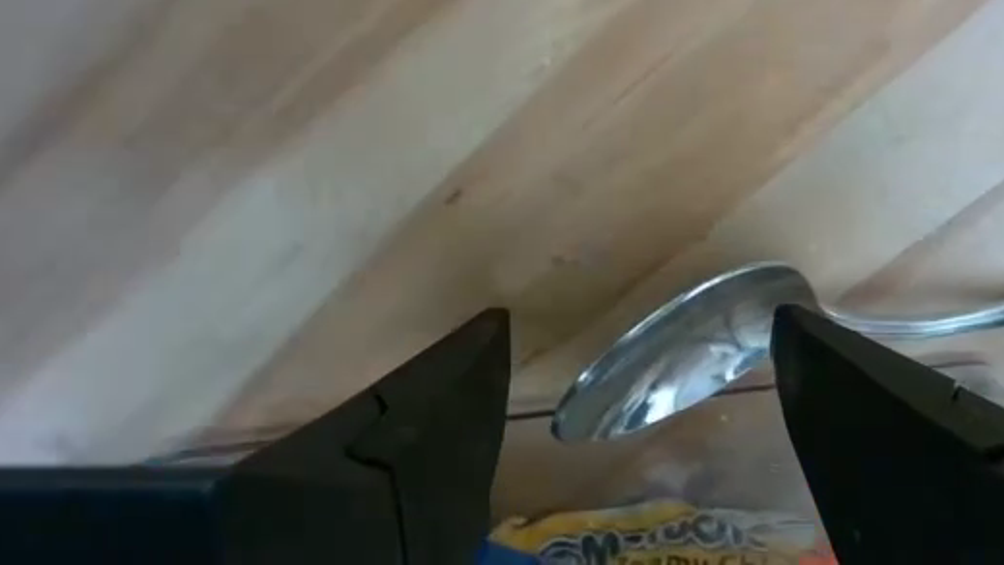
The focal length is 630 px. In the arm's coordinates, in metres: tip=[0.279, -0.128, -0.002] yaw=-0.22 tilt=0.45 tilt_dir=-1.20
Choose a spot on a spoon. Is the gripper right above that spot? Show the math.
Spoon: pixel (701, 341)
Spot straight below the gripper: (631, 297)
Error right in the picture ≈ 0.012 m
Error up in the picture ≈ -0.007 m
Picture right, in the arm's axes = (cos(yaw), sin(yaw)) = (cos(-0.22), sin(-0.22)) = (0.976, -0.218)
Picture up, in the arm's axes = (-sin(yaw), cos(yaw)) = (0.218, 0.976)
Move = error right × picture right + error up × picture up = 0.012 × (0.976, -0.218) + (-0.007) × (0.218, 0.976) = (0.010, -0.009) m
Target = tip + move = (0.279, -0.128) + (0.010, -0.009) = (0.289, -0.137) m
Length of the move = √(0.010² + (-0.009)²) = 0.013 m
Lined up (within 0.02 m)? 0.013 < 0.02, so yes
